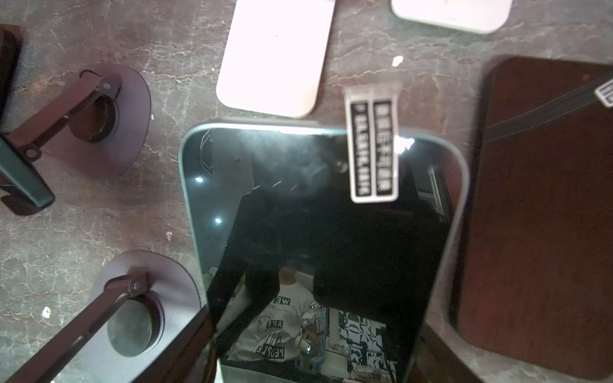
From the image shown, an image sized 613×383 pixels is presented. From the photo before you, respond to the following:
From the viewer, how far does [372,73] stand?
13.8 centimetres

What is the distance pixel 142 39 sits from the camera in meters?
0.16

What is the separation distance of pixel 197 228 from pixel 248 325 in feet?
0.12

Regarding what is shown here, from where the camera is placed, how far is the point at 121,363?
14.2 cm

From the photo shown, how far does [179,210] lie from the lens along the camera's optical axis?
0.477 ft

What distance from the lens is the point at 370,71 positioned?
0.454 ft

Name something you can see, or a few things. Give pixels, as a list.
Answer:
- black phone (324, 215)

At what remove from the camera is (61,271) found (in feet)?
0.50

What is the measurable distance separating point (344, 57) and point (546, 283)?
0.16 m

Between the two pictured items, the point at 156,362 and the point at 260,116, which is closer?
the point at 156,362

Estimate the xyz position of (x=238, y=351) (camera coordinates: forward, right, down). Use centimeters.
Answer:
(8.2, -2.5, 5.5)

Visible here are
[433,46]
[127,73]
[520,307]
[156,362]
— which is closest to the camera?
[156,362]

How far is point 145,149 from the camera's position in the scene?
0.15 m

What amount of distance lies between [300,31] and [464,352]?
7.79 inches

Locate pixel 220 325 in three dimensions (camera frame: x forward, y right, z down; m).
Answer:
(0.079, -0.031, 0.045)

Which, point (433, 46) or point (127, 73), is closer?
point (433, 46)

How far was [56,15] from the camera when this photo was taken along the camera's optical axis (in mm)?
170
